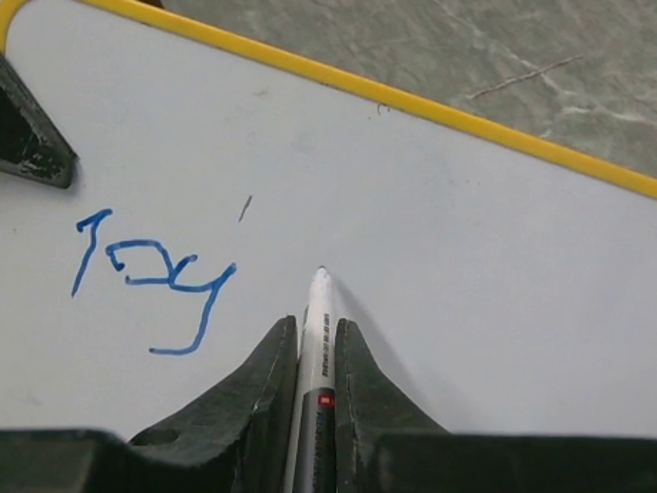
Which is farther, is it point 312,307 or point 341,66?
point 341,66

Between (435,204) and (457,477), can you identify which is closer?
(457,477)

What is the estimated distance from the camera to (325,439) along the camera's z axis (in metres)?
0.106

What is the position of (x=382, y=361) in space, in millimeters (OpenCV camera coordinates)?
(22, 46, 225)

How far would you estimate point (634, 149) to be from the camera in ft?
1.382

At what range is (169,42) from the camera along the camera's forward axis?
197 millimetres

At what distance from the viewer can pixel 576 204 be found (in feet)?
0.637

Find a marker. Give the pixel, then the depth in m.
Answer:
(315,331), 0.152 m

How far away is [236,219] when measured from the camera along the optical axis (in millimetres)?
216

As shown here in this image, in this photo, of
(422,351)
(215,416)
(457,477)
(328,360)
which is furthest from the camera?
(422,351)

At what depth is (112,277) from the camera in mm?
231

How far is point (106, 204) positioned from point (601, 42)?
1.375 feet

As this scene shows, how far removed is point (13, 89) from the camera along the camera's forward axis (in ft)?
0.658

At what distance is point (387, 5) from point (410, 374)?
13.99 inches

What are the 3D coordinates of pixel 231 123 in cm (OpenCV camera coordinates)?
(-3.5, -4.4, 20.4)

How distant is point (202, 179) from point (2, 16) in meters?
0.089

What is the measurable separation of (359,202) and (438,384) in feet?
0.265

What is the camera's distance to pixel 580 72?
0.448 m
